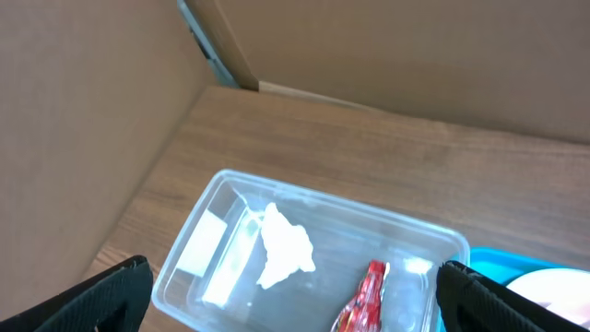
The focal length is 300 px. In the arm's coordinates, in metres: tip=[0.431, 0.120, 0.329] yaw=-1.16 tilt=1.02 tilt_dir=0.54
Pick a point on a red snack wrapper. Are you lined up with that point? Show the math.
Red snack wrapper: at (359, 317)
Going straight down, the gripper lands at: (348, 330)
Gap right in the image ≈ 0.015 m
Gap up in the image ≈ 0.013 m
Image right, in the arm's axes = (cos(yaw), sin(yaw)) = (cos(-1.16), sin(-1.16)) = (0.399, -0.917)
Image up, in the arm's axes = (-sin(yaw), cos(yaw)) = (0.917, 0.399)
Move = gap right * image right + gap up * image up = 0.015 * (0.399, -0.917) + 0.013 * (0.917, 0.399) = (0.018, -0.009) m
New position = tip + move = (0.431, 0.120) + (0.018, -0.009) = (0.449, 0.111) m
Distance to move = sqrt(0.018^2 + (-0.009)^2) = 0.02012 m
Lined up (within 0.02 m)? 0.02012 >= 0.02, so no
